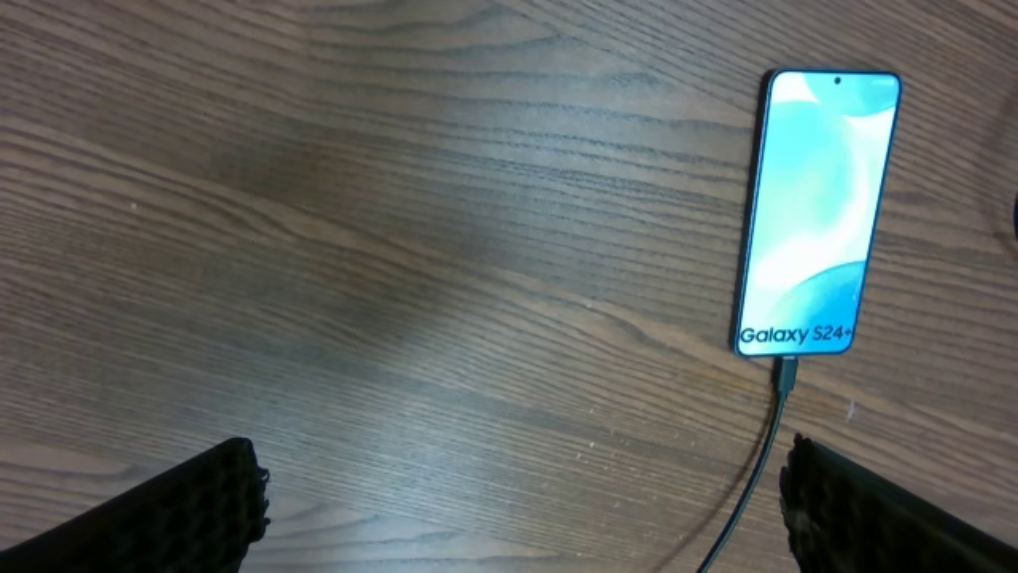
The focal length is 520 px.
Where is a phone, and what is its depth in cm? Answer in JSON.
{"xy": [829, 110], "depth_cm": 26.9}
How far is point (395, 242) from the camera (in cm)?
26.6
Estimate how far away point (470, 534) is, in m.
0.317
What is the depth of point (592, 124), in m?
0.264
